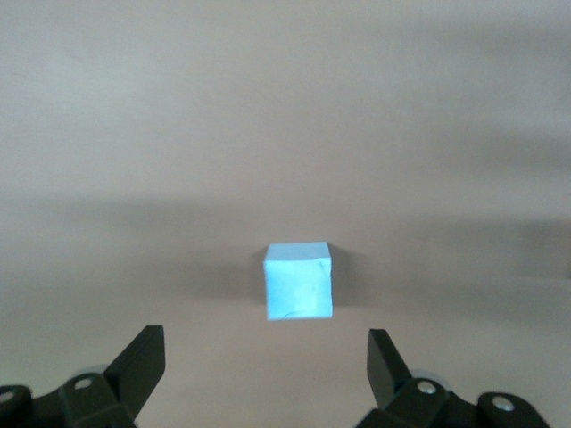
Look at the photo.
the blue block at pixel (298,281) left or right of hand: right
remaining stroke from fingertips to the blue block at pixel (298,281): 5.6in
